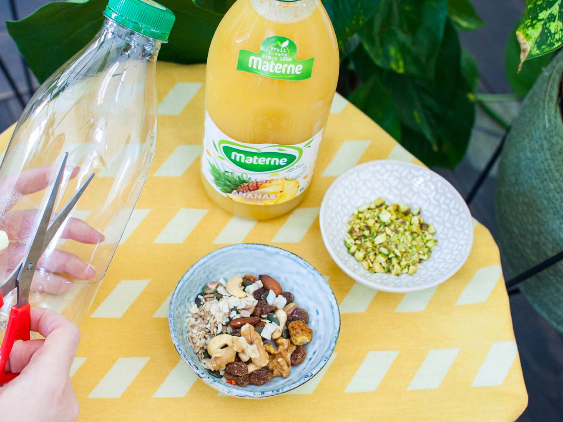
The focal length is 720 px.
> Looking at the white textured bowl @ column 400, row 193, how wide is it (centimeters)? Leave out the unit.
12.3
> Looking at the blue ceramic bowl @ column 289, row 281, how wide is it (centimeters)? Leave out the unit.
12.2
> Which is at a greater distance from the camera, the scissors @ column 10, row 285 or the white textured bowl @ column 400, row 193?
white textured bowl
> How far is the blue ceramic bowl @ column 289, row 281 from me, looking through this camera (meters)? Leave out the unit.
0.536
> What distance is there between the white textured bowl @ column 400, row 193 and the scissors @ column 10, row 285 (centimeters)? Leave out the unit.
31.7
